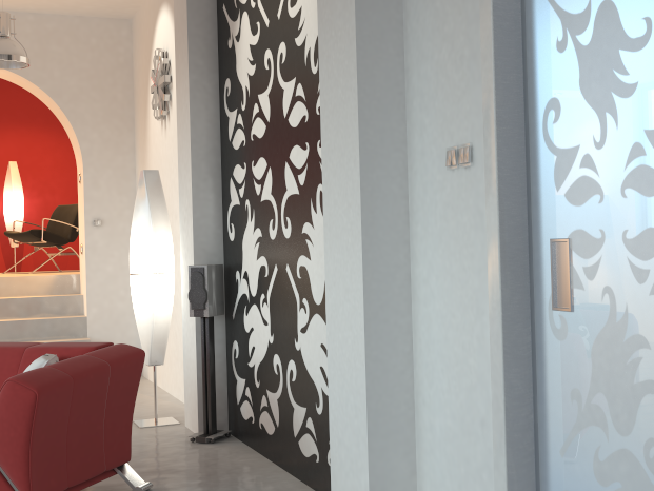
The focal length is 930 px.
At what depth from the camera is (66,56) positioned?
904cm

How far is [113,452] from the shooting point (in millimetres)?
4672

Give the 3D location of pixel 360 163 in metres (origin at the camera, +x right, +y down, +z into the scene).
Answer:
(0.13, -0.31, 3.50)

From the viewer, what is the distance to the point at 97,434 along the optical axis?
4.55 m

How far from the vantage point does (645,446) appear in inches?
97.3

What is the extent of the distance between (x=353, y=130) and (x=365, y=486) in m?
1.35

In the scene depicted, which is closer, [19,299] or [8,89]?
[19,299]

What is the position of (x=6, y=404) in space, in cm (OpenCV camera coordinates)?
(-138, 68, 408)

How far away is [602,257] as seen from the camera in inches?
103

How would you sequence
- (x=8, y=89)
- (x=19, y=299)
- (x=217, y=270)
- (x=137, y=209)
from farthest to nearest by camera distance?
(x=8, y=89) → (x=19, y=299) → (x=137, y=209) → (x=217, y=270)

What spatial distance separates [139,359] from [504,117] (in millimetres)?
2635

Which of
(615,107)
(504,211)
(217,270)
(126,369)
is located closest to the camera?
(615,107)

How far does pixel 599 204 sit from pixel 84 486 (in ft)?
9.65

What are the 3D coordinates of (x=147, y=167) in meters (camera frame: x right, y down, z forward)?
(-1.64, -0.72, 8.65)

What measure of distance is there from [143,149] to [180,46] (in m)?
2.65

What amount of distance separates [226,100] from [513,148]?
3357mm

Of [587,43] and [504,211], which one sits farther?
[504,211]

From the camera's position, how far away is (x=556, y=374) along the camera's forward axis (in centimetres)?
284

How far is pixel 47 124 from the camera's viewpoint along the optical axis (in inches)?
467

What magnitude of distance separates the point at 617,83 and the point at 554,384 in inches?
36.7

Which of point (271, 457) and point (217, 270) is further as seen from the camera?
point (217, 270)

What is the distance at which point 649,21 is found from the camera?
241 centimetres

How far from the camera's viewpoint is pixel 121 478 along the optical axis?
16.5ft
